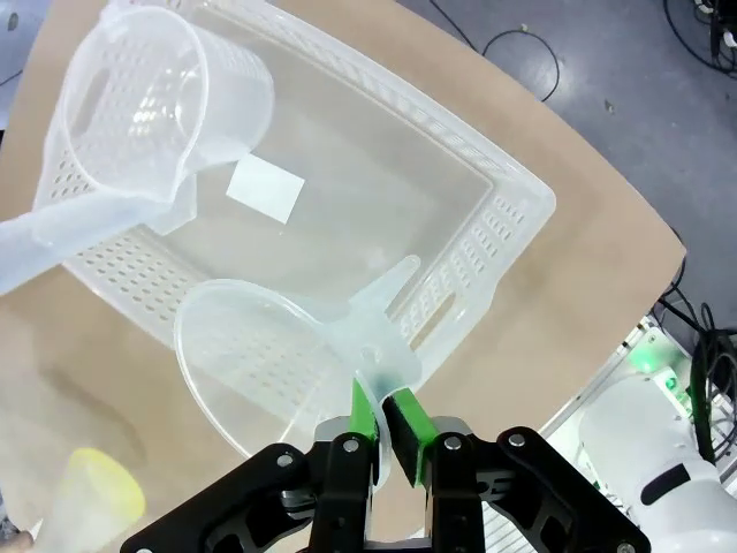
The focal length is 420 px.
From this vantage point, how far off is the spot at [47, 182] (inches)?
8.8 inches

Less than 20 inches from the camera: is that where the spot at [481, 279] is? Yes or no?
yes

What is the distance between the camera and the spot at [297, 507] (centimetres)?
9.6 centimetres

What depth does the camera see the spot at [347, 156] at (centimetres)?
27.6 centimetres

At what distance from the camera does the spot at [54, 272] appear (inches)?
13.1 inches

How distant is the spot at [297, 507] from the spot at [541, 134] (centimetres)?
26.6 centimetres

